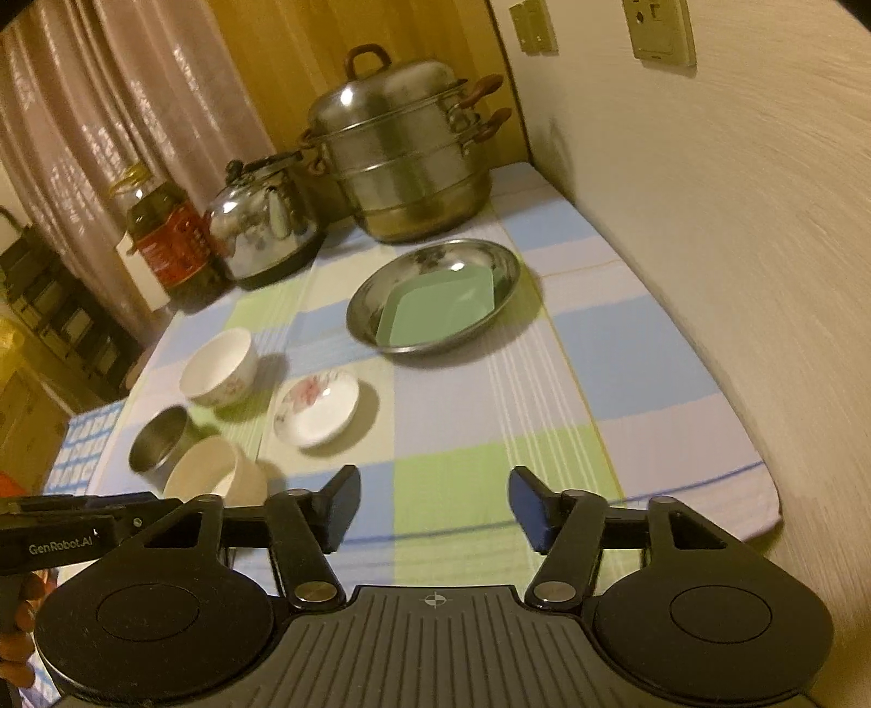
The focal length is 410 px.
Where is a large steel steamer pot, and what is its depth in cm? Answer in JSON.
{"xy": [400, 136], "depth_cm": 50.6}
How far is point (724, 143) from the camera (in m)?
0.183
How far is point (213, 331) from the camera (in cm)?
67.2
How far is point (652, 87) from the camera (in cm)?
23.4
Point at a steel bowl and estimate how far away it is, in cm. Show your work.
Position in the image: (364, 313)
Opposite edges: (354, 338), (516, 257)
Size in pixels = √((516 - 354)² + (338 - 257)²) = 181 px
True size ≈ 20.8 cm
Depth = focal length · true size / size in pixels = 410 · 20.8 / 181 = 47.1 cm
